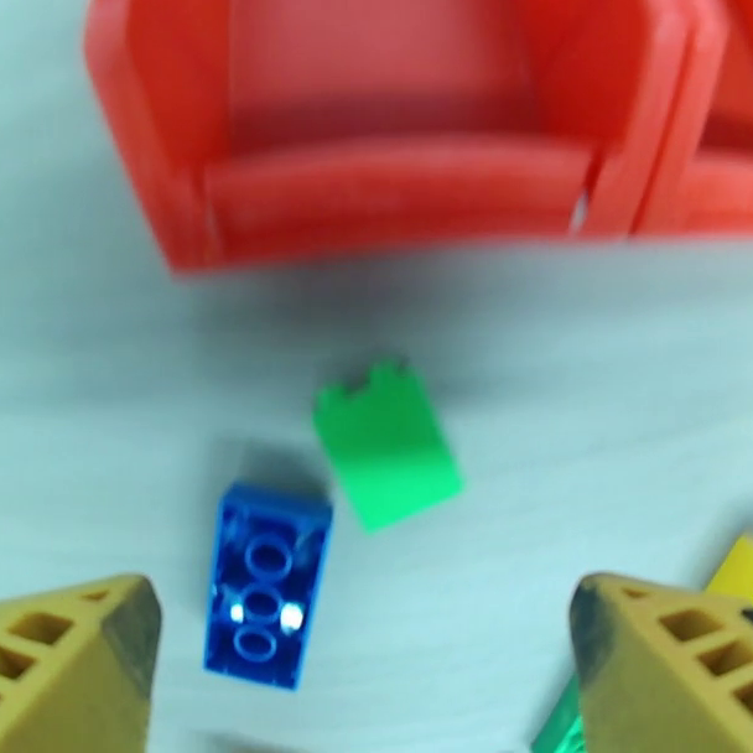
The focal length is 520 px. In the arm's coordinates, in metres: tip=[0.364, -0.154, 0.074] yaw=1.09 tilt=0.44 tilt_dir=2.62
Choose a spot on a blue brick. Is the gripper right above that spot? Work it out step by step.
Blue brick: at (266, 582)
Going straight down, the gripper lands at: (358, 526)
Error right in the picture ≈ -0.026 m
Error up in the picture ≈ -0.017 m
Picture right, in the arm's axes = (cos(yaw), sin(yaw)) = (cos(1.09), sin(1.09)) = (0.462, 0.887)
Picture up, in the arm's axes = (-sin(yaw), cos(yaw)) = (-0.887, 0.462)
Move = error right * picture right + error up * picture up = -0.026 * (0.462, 0.887) + (-0.017) * (-0.887, 0.462) = (0.003, -0.031) m
Target = tip + move = (0.364, -0.154) + (0.003, -0.031) = (0.367, -0.185) m
Distance to move = sqrt(0.003^2 + (-0.031)^2) = 0.031 m
Lined up (within 0.02 m)? 0.031 >= 0.02, so no
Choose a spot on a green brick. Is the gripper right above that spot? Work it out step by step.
Green brick: at (385, 445)
Going straight down, the gripper lands at: (358, 526)
Error right in the picture ≈ 0.007 m
Error up in the picture ≈ 0.024 m
Picture right, in the arm's axes = (cos(yaw), sin(yaw)) = (cos(1.09), sin(1.09)) = (0.462, 0.887)
Picture up, in the arm's axes = (-sin(yaw), cos(yaw)) = (-0.887, 0.462)
Move = error right * picture right + error up * picture up = 0.007 * (0.462, 0.887) + 0.024 * (-0.887, 0.462) = (-0.018, 0.017) m
Target = tip + move = (0.364, -0.154) + (-0.018, 0.017) = (0.346, -0.137) m
Distance to move = sqrt((-0.018)^2 + 0.017^2) = 0.025 m
Lined up (within 0.02 m)? 0.025 >= 0.02, so no
